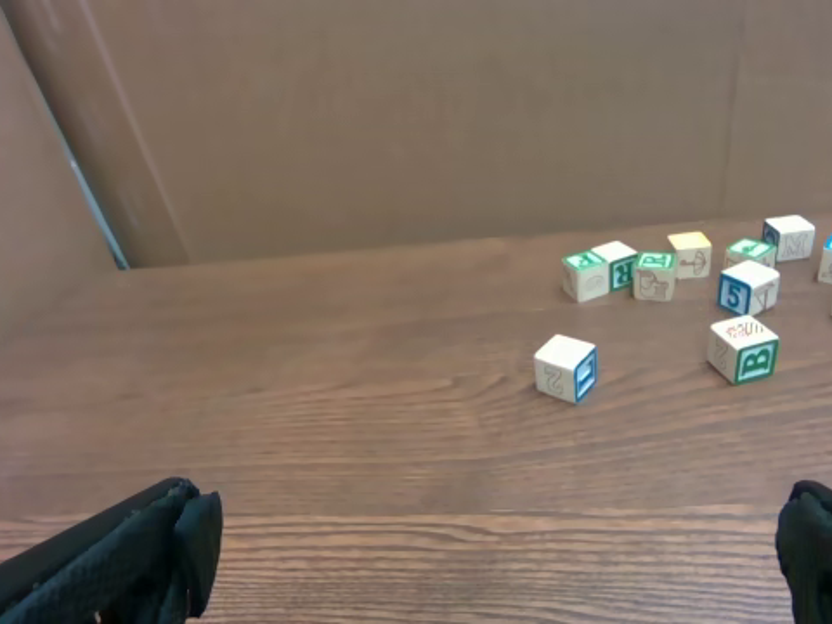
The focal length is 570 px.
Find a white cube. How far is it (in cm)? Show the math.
Pixel: (786, 231)
Opposite edges: (789, 215), (789, 259)
Apparent size = 259 − 215 = 44 px
True size ≈ 3.8 cm
Distance from the camera = focal length × true size ÷ apparent size = 570 × 3.8 ÷ 44 = 49.2 cm
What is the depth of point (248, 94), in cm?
61.9
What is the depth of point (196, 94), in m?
0.630
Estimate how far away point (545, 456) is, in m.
0.333
